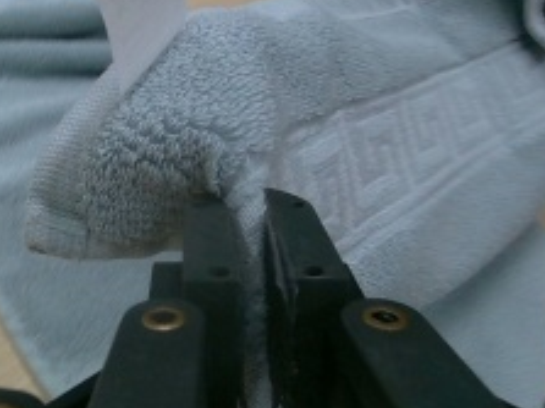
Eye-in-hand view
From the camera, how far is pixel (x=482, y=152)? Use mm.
230 millimetres from the camera.

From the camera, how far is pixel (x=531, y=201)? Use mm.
244 millimetres from the camera.

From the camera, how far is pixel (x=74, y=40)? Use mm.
352 millimetres from the camera.

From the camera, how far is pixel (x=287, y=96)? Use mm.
167 millimetres from the camera.

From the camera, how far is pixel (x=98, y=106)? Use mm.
126 millimetres from the camera.

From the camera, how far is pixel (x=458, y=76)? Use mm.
243 millimetres from the camera.

